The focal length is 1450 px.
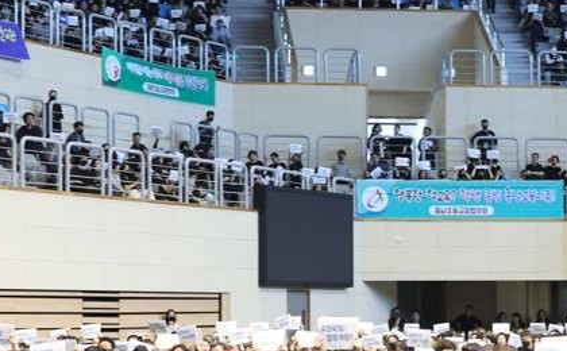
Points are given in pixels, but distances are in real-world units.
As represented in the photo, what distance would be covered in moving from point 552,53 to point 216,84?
27.6ft

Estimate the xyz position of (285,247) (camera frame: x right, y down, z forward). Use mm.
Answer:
(46, 1550, 31120)

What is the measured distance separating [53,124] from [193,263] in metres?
4.06

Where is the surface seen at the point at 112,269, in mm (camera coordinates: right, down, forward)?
(-3259, 1802, 28032)

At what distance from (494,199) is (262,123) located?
21.0ft

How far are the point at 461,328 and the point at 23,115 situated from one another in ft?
38.4

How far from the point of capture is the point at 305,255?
31439 millimetres

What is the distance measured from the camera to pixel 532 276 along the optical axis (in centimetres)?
3315

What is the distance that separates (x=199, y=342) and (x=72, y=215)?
8.54 meters

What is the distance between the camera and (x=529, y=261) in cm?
3313

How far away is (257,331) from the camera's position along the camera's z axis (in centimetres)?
1999

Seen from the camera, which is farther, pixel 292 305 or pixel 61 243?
pixel 292 305

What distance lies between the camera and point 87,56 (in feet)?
104

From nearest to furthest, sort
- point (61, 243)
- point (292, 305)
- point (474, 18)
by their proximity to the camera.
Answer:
point (61, 243) < point (292, 305) < point (474, 18)

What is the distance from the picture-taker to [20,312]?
26.7 metres

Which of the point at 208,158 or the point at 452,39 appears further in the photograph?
the point at 452,39

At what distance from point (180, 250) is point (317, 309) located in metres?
4.28

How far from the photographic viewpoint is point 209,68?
3487 cm

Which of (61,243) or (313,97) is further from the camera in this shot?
(313,97)

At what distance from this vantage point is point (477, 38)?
3781 centimetres

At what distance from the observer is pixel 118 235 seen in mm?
27953

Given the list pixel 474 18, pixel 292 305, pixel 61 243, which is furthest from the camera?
pixel 474 18

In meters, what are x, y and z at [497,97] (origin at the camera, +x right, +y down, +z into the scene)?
(5.29, -1.93, 35.66)
